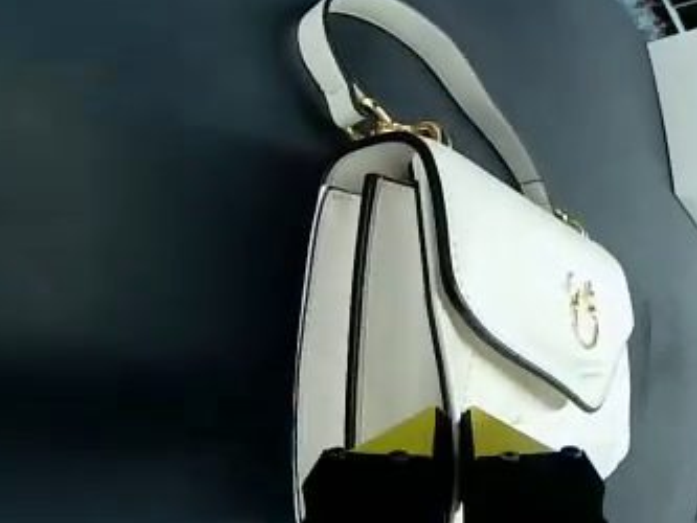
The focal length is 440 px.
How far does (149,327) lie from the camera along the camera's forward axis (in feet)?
0.443

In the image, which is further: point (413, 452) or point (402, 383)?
point (402, 383)

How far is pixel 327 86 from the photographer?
172 millimetres

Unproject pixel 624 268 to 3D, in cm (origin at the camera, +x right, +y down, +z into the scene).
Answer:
(27.0, 0.8, 37.7)

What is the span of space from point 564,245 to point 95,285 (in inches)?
6.33

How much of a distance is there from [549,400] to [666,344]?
47.2 cm

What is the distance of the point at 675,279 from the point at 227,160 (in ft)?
2.048

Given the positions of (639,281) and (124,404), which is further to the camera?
(639,281)

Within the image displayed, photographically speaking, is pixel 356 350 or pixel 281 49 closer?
pixel 356 350

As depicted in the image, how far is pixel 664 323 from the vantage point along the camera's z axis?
0.458 metres

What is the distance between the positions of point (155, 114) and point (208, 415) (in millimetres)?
104

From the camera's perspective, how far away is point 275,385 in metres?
0.160

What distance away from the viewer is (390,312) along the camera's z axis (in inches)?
4.88

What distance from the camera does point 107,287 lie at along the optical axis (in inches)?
5.05

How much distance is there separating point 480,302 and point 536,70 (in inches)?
11.01

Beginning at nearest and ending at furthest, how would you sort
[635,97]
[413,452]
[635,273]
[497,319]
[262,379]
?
1. [413,452]
2. [497,319]
3. [262,379]
4. [635,273]
5. [635,97]

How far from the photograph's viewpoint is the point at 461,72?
0.740 feet

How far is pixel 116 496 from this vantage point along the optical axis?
117 millimetres

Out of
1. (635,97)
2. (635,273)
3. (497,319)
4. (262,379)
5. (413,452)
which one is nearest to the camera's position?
(413,452)

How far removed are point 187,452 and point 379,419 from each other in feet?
0.228

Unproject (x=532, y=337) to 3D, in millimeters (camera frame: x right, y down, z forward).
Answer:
(54, 23, 121)

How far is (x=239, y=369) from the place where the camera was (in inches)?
5.98

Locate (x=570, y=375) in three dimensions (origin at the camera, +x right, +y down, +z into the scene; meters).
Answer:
(0.073, 0.039, 0.131)
